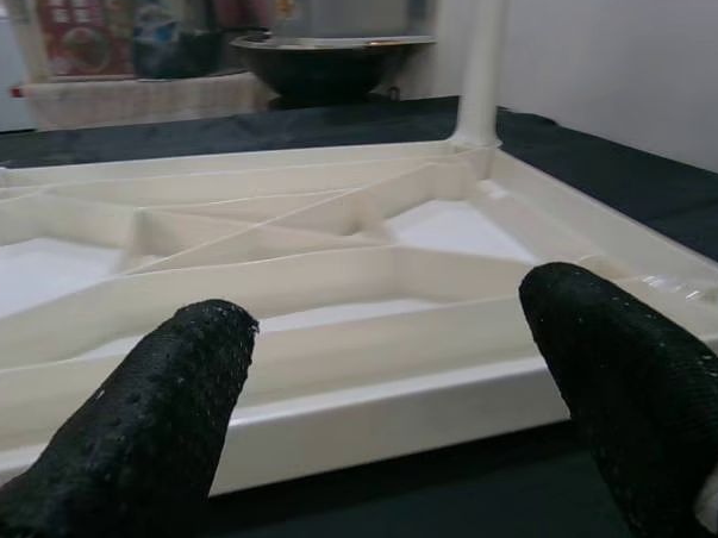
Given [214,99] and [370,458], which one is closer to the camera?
[370,458]

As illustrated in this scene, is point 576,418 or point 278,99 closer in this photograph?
point 576,418

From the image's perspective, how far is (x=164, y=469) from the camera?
64 mm

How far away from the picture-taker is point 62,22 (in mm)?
1002

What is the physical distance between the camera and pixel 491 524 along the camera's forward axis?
0.16m

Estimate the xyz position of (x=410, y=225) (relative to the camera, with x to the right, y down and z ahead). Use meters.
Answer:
(0.038, -0.032, 0.356)

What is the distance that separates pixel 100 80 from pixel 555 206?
105.9 cm

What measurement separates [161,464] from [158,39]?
1.19 meters

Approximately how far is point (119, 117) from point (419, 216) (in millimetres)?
941

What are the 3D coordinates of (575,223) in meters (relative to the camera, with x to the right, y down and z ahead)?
(0.143, -0.030, 0.317)

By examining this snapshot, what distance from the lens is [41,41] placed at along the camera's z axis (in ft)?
3.29

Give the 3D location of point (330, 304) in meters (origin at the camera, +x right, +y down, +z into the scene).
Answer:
(-0.015, 0.018, 0.257)

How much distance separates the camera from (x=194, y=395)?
0.07m

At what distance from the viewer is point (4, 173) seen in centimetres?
38.2

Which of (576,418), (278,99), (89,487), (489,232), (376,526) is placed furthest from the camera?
(278,99)

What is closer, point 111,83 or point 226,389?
point 226,389

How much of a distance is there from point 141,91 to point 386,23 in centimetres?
55.2

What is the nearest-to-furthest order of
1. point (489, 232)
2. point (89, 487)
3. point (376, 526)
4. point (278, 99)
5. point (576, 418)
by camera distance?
point (89, 487), point (576, 418), point (376, 526), point (489, 232), point (278, 99)

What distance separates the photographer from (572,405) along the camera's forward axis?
8.5 centimetres

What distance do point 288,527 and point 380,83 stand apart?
3.124 feet

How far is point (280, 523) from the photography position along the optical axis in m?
0.16

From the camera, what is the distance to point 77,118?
1041mm

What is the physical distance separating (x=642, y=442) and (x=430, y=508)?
118 mm
